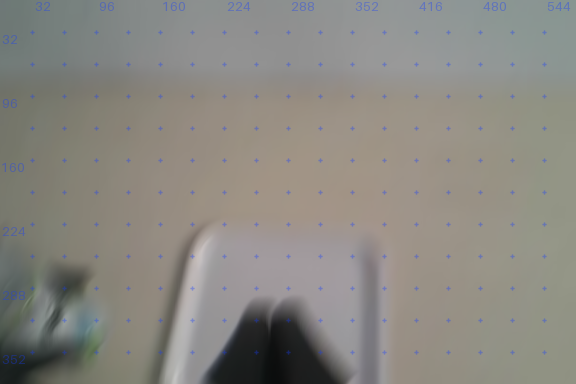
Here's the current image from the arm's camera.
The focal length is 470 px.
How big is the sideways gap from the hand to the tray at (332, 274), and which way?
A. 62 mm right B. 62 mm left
A
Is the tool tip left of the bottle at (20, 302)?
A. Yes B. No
B
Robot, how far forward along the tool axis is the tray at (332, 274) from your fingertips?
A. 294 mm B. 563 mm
A
